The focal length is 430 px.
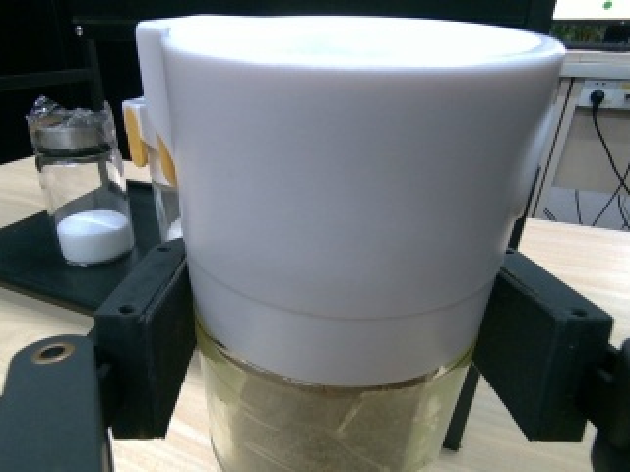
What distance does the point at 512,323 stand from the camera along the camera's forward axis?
77 mm

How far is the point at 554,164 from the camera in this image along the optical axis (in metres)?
1.491

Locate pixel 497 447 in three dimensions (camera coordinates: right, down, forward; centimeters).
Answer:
(8.7, 10.2, 21.0)

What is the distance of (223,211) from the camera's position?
5.3 cm

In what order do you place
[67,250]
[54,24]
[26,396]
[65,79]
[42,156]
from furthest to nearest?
[54,24] > [65,79] > [67,250] > [42,156] > [26,396]

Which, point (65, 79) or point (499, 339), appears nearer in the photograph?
point (499, 339)

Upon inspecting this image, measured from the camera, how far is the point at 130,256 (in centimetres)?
33.7

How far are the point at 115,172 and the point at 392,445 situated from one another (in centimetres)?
29.5

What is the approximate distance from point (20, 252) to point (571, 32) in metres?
1.907

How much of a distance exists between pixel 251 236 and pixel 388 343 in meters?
0.024

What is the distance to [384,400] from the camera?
0.214 ft

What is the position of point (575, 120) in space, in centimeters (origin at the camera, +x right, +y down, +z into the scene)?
(83.7, -37.1, 142.1)

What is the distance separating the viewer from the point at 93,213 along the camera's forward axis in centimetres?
30.2

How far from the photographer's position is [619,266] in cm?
38.1

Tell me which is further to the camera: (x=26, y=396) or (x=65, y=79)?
(x=65, y=79)

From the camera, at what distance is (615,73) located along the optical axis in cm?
132.3

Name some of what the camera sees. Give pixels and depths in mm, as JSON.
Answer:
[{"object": "jar", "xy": [345, 236], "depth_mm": 49}]

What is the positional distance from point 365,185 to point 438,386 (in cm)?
4.0
